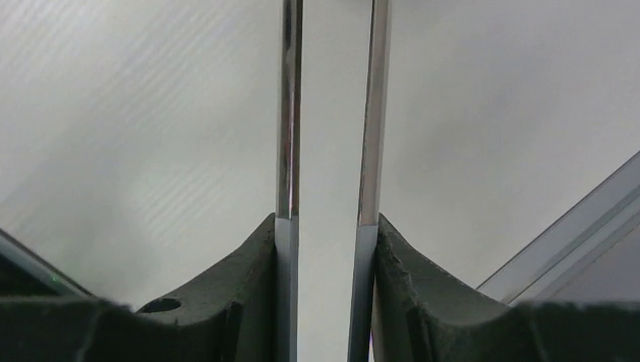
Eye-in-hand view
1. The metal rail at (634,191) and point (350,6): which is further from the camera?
metal rail at (634,191)
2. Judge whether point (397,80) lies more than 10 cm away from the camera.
yes
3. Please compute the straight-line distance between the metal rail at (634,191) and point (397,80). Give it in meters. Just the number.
0.193
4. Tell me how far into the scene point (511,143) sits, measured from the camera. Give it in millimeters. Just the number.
279
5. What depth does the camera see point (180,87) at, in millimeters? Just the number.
254
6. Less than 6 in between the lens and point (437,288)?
yes
